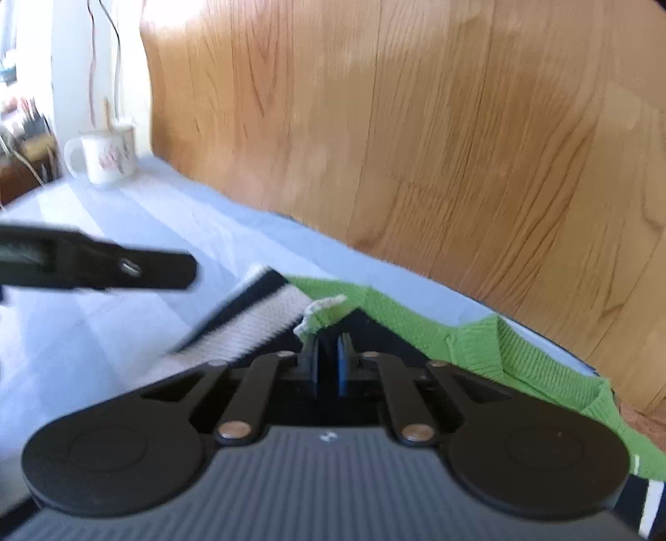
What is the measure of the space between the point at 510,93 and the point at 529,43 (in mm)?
47

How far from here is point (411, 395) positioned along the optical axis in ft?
0.236

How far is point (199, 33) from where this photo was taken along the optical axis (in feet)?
1.047

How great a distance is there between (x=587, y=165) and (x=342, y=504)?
257 millimetres

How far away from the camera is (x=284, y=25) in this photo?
0.254 m

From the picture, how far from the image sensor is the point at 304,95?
0.967 feet

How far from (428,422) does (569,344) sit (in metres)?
0.265

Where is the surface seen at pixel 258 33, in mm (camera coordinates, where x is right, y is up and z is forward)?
(-85, 284, 275)

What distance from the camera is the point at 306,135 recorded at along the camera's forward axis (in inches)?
12.65

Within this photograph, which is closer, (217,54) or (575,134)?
(575,134)

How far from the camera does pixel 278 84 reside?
30.5 cm

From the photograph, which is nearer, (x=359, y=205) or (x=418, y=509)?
(x=418, y=509)

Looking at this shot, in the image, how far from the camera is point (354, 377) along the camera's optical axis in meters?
0.092

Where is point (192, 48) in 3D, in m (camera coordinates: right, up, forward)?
(-0.211, 0.344, 0.343)

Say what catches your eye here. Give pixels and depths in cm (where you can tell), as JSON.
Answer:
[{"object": "sweater", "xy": [421, 328]}, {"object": "striped sleeve", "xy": [254, 320], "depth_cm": 22.4}]

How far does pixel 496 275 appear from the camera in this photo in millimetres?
261

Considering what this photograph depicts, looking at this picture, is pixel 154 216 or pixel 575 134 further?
pixel 154 216

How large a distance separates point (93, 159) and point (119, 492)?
606 millimetres
